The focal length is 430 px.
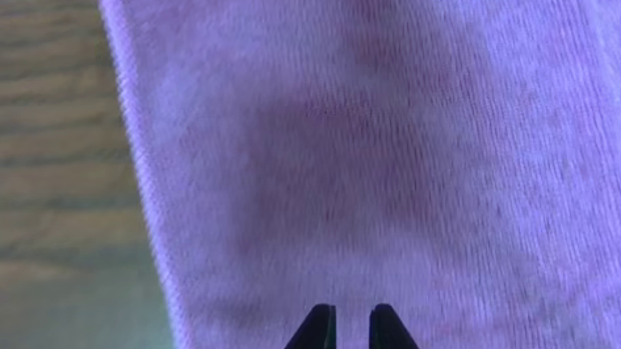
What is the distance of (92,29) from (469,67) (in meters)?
0.136

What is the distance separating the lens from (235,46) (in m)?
0.152

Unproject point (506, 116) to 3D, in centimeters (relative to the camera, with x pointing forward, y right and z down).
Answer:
(15.4, 7.4, -2.2)

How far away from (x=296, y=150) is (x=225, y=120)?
0.027 metres

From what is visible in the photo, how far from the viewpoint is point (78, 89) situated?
0.155 meters

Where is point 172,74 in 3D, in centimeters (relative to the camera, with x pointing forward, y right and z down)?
(15.3, -4.7, -3.5)

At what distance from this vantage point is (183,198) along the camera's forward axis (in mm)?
152

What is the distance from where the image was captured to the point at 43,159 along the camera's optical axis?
0.153 m

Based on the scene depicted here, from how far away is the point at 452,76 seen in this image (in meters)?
0.155

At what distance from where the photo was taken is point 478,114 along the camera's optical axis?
154 mm

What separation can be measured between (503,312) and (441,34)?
0.106 m

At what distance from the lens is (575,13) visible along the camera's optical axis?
157mm

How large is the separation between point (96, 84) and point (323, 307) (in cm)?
11.7

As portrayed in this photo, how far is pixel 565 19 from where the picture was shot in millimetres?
157

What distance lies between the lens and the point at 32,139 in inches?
6.05

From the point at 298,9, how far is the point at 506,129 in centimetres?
8.8

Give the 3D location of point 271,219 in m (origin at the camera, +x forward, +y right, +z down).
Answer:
(0.152, -0.013, 0.016)

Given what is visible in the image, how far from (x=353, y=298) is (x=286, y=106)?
72 millimetres
